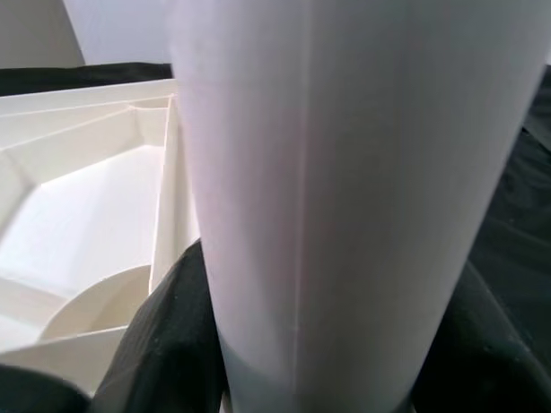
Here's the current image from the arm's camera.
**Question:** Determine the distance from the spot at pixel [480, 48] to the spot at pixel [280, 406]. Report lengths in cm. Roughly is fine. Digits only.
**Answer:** 6

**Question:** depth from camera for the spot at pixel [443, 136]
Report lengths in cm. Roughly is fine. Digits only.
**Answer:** 5

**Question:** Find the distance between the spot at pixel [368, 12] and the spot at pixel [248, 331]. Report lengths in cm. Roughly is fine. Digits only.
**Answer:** 5

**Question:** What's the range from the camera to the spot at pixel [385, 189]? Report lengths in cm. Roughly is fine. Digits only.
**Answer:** 5

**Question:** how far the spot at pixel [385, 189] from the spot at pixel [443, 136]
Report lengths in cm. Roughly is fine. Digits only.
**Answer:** 1

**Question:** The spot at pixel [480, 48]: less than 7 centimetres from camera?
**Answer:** yes

